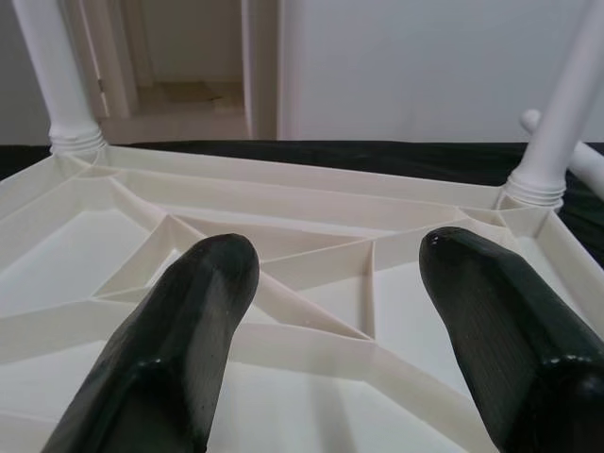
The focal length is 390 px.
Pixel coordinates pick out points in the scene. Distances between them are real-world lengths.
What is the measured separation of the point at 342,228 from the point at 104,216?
222 mm

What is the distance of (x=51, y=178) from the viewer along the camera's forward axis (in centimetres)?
38.2

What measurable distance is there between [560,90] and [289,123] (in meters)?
0.516

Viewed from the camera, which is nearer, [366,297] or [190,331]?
[190,331]

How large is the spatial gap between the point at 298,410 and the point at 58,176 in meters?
0.350

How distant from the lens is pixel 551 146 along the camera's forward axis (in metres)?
0.336

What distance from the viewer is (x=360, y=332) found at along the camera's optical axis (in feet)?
0.713

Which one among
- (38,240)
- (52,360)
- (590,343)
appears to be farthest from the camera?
(38,240)

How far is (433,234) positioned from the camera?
0.098 meters

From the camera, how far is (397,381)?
204mm

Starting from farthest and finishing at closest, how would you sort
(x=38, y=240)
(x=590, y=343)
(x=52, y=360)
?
(x=38, y=240)
(x=52, y=360)
(x=590, y=343)

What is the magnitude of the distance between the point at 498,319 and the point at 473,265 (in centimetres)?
1.4

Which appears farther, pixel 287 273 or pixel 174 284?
pixel 287 273

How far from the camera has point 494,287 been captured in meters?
0.070

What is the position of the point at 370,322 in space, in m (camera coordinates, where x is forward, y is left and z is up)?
(0.232, -0.038, -0.057)

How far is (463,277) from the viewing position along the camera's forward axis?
0.081 m

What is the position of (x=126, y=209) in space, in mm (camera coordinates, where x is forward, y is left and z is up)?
(352, 165, 16)

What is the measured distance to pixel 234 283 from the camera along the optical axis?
86 mm

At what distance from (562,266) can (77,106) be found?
46.9 cm

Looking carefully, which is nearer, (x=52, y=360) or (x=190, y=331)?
(x=190, y=331)

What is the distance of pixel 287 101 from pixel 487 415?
0.742m

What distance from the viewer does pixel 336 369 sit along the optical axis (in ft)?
0.679

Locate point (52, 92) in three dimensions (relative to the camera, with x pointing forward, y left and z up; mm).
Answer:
(374, 249, 132)
